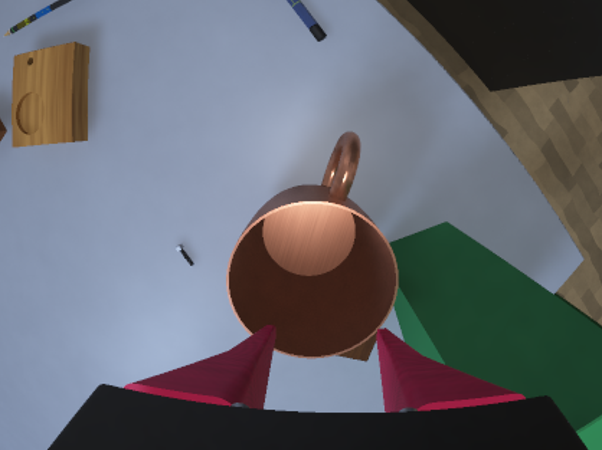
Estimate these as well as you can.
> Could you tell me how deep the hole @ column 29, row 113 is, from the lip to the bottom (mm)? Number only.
5
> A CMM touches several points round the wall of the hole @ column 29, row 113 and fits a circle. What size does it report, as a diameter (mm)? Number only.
35
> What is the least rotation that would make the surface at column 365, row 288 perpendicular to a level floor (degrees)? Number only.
3
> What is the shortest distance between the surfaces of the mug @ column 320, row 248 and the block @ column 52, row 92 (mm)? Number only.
159
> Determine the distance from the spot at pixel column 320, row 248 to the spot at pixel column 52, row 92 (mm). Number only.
252
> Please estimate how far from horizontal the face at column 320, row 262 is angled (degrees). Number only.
0
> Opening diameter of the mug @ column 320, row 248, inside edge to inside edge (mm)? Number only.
86
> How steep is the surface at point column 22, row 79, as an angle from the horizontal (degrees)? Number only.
0
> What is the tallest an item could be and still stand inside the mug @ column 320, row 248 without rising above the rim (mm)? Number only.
103
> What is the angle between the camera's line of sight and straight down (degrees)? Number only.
14
